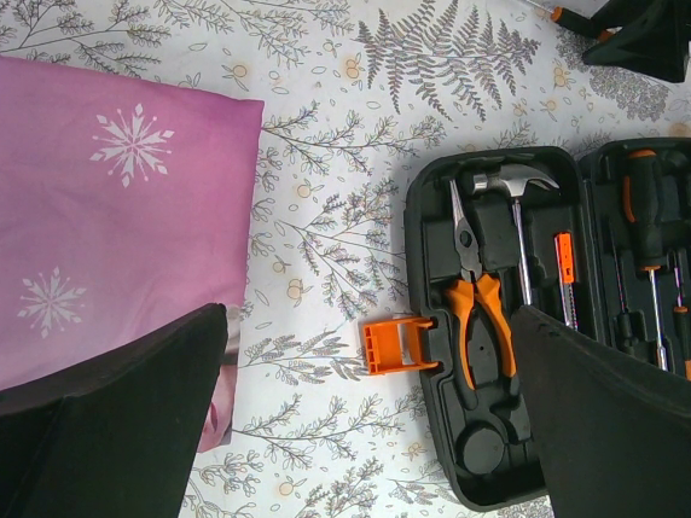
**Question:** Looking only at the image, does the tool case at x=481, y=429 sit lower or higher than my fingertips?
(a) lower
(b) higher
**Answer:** a

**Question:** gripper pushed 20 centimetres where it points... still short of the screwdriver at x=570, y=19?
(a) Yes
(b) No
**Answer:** a

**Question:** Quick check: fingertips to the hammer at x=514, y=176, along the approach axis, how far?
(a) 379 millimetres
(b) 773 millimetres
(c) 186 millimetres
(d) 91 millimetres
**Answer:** c

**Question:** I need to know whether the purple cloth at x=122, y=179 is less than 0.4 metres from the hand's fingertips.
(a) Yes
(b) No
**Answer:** a

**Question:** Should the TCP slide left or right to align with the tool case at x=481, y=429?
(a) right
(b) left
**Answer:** a

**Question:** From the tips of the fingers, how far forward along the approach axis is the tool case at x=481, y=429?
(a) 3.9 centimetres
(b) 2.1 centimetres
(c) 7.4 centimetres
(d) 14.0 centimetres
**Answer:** a

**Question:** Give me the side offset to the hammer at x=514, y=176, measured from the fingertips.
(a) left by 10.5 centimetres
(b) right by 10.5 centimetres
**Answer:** b

